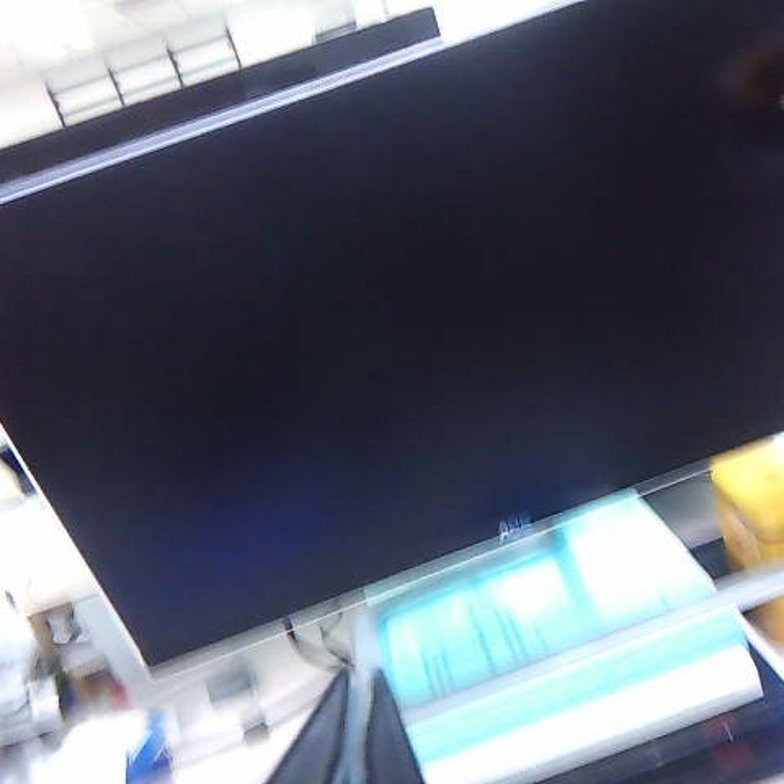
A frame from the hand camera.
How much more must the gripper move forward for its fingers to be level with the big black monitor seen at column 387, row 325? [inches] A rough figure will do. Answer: 13
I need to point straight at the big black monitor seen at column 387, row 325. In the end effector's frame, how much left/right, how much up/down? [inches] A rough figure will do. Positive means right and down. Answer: [-1, 5]
